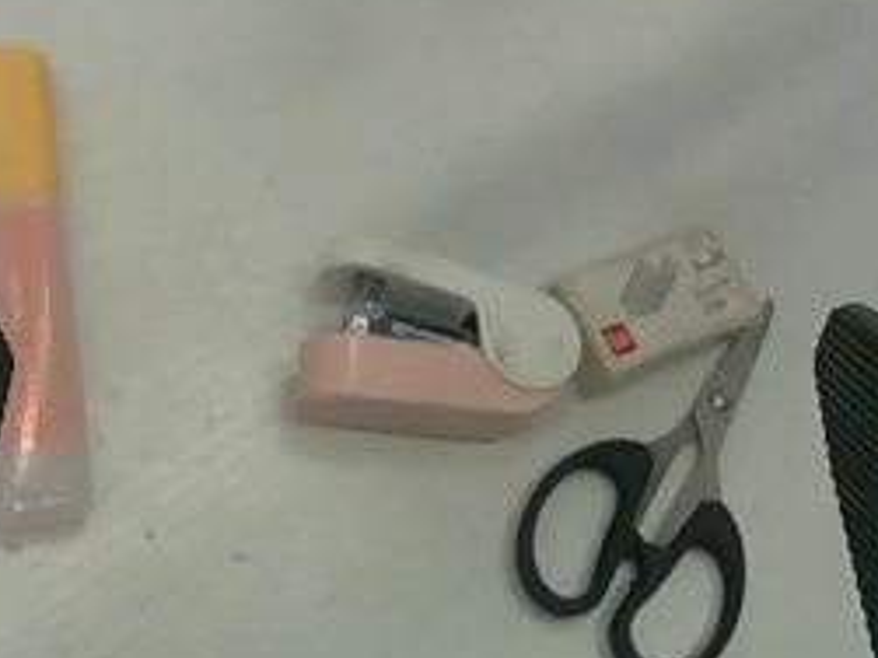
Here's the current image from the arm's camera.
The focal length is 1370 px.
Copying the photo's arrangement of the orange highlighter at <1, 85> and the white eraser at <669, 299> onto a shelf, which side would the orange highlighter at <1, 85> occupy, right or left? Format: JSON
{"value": "left"}
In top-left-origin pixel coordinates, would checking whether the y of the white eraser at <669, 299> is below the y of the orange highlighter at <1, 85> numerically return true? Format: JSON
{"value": "no"}
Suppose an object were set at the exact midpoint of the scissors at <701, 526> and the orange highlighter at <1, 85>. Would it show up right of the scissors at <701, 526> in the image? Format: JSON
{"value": "no"}
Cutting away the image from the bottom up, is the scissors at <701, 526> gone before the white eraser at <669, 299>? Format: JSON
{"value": "yes"}
